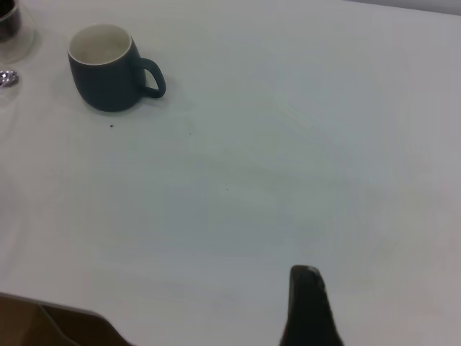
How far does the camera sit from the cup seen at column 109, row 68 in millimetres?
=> 538 mm
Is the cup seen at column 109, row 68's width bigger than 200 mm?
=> no
